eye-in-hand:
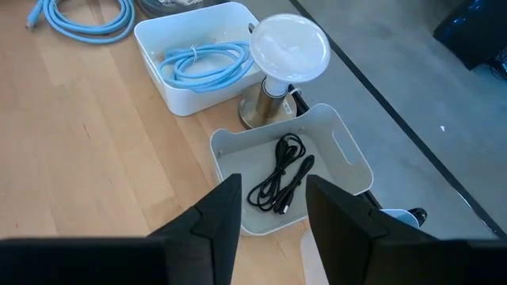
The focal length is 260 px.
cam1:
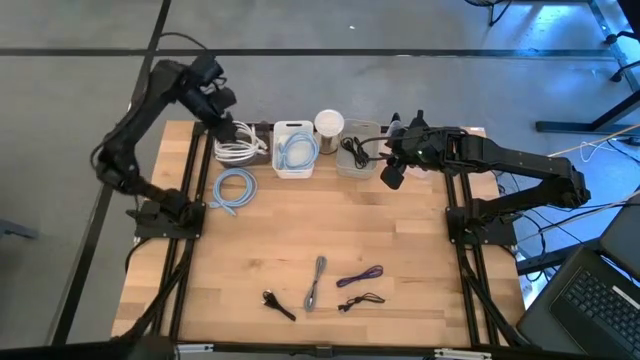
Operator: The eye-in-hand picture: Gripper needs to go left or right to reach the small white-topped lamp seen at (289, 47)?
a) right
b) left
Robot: a
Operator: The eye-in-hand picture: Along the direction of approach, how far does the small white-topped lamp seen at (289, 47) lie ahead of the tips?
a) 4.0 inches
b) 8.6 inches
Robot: b
